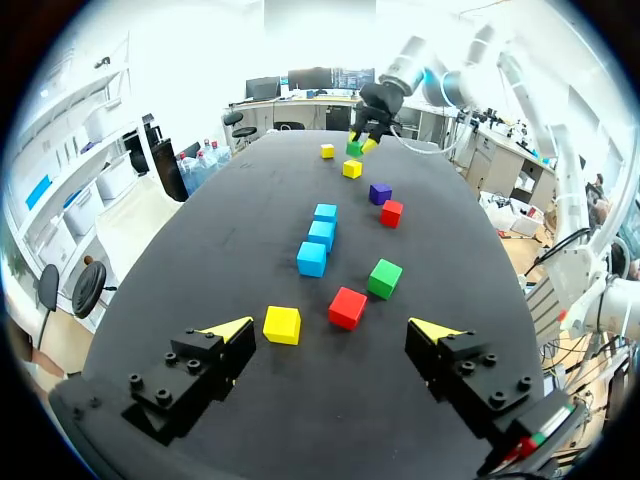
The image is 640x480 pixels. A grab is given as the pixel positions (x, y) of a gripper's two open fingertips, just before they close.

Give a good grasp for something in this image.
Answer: [[376, 212], [404, 222]]

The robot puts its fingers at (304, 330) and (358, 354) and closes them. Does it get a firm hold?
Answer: No

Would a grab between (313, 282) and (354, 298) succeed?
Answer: No

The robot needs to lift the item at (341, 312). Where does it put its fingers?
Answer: [[325, 303], [369, 321]]

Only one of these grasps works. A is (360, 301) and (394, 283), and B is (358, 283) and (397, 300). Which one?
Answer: B

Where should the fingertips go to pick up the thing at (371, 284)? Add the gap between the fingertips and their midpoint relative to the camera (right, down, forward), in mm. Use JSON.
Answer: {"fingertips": [[365, 274], [401, 292]], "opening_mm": 52, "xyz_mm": [65, 47, 249]}

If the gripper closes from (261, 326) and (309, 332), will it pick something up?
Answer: Yes

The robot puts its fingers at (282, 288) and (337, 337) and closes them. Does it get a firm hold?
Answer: No

